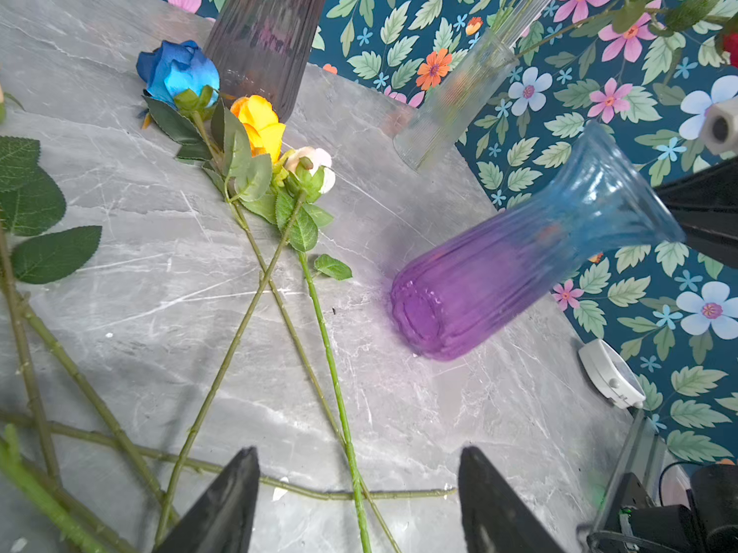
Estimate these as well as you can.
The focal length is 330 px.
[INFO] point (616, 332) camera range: 65.6 cm.
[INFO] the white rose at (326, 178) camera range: 34.5 cm.
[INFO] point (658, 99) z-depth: 58.5 cm.
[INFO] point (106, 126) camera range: 26.8 cm.
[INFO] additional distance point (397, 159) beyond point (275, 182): 24.6 cm.
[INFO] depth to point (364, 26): 58.6 cm.
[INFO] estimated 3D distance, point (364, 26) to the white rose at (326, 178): 39.9 cm.
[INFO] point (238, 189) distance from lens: 29.0 cm.
